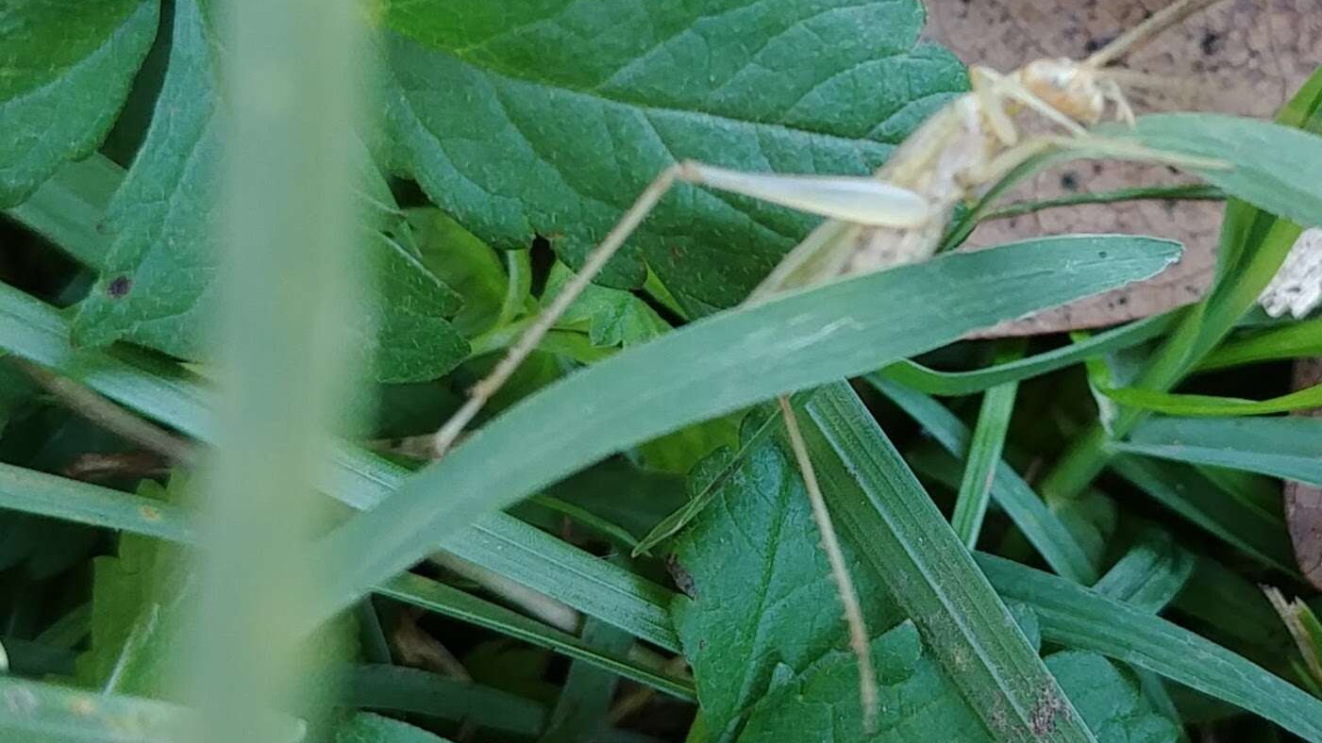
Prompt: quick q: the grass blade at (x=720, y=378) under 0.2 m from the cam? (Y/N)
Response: Y.

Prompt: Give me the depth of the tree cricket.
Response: It's 0.082 m away.

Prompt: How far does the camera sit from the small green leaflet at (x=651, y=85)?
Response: Roughly 0.085 m from the viewpoint.

